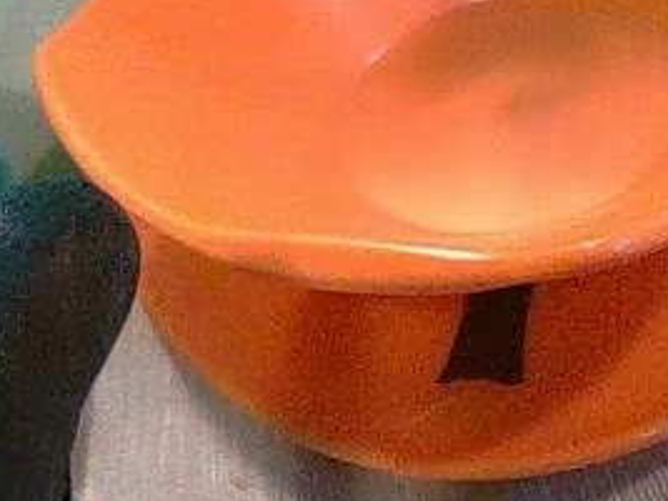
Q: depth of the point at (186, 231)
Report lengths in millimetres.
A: ~189 millimetres
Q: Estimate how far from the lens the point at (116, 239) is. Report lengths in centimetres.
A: ~9.9 centimetres
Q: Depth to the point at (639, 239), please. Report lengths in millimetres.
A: ~151 millimetres
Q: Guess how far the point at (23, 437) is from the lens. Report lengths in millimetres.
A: ~76 millimetres
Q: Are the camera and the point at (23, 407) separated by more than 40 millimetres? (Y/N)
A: Y
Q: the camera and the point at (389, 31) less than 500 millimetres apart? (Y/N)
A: Y
